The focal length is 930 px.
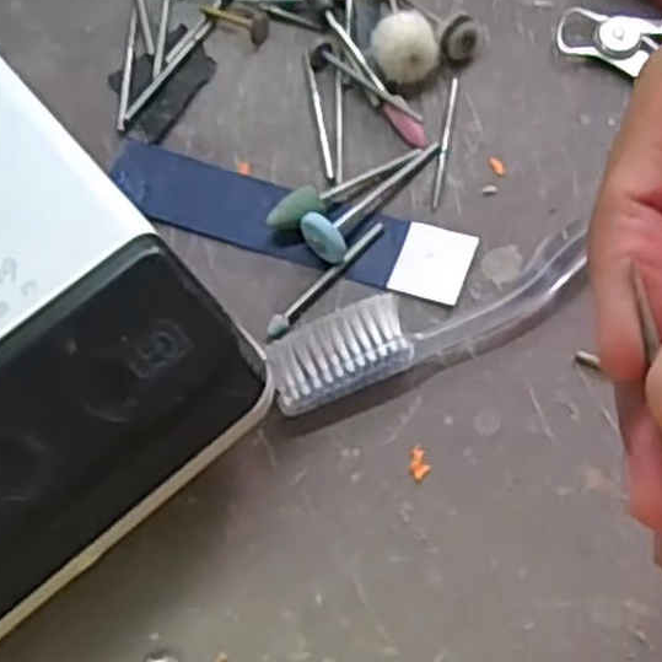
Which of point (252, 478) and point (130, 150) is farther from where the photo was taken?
point (130, 150)

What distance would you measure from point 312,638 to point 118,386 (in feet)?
0.26

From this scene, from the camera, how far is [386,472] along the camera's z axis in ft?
0.75

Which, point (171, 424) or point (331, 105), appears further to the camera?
point (331, 105)

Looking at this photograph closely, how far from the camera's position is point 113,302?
184 mm

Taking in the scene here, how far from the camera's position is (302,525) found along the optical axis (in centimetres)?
22.8

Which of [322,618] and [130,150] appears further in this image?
[130,150]

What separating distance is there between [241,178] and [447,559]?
0.390ft

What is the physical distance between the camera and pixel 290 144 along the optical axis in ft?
0.88

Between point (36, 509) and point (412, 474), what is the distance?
8.6cm

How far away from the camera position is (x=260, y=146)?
0.879 ft

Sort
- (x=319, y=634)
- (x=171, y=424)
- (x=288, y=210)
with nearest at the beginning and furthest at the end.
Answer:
1. (x=171, y=424)
2. (x=319, y=634)
3. (x=288, y=210)

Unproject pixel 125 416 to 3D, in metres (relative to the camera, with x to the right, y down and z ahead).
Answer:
(-0.039, 0.017, 0.188)

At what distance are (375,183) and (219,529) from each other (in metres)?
0.10

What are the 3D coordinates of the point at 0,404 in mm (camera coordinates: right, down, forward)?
(-60, 14, 180)

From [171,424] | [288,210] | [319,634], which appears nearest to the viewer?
[171,424]

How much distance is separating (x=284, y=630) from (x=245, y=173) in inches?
4.84

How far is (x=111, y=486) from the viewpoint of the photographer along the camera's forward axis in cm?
19.6

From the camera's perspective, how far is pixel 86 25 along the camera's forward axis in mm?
292

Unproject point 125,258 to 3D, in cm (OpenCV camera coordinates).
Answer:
(-3.9, -1.4, 18.5)

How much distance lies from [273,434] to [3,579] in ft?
0.23

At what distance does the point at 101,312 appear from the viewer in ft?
0.60

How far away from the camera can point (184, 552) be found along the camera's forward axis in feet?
0.76
